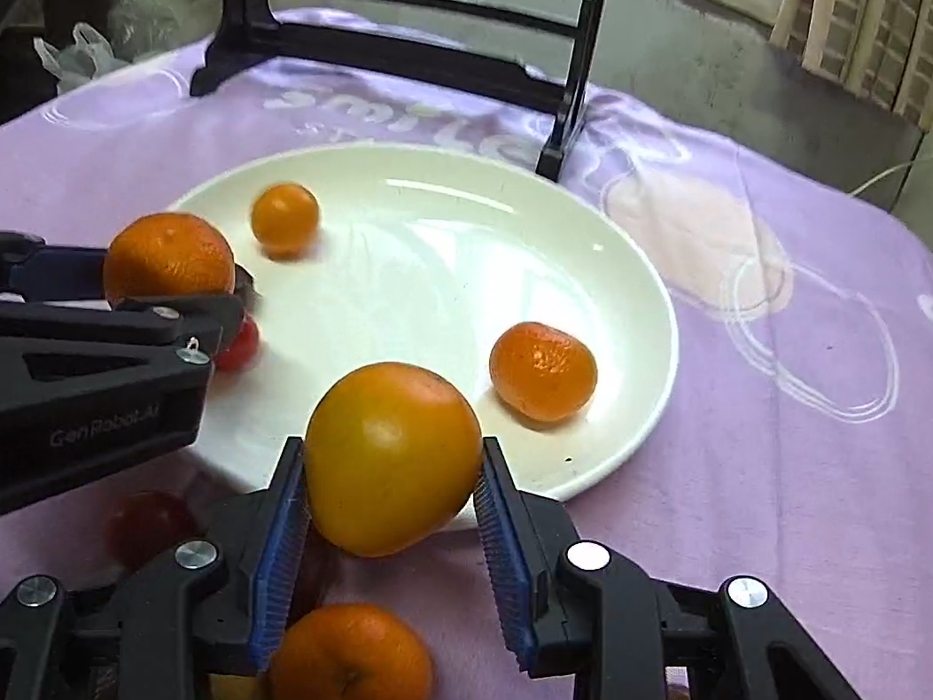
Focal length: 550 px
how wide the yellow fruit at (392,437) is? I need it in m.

0.035

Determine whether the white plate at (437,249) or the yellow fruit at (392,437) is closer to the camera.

yellow fruit

